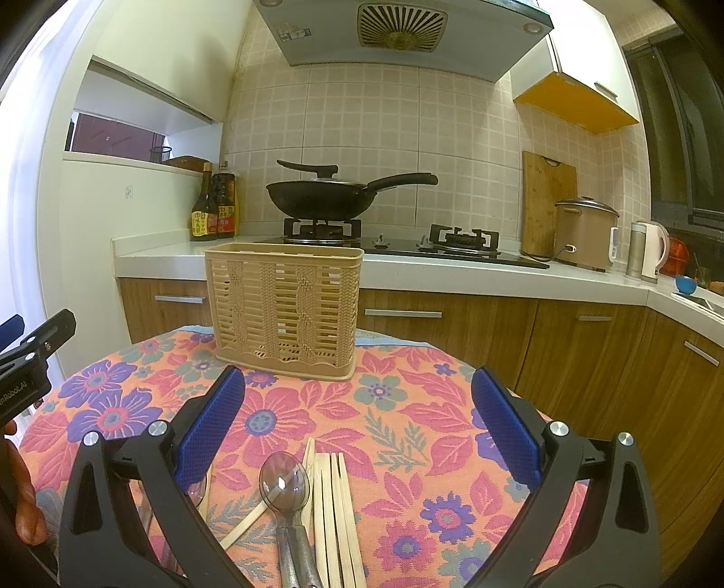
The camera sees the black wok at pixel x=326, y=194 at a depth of 65.4 cm.
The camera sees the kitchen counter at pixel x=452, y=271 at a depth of 48.5 cm.
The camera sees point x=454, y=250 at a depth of 70.5 cm.
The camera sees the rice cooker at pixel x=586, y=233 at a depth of 70.5 cm.
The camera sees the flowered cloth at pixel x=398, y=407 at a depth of 27.7 cm.
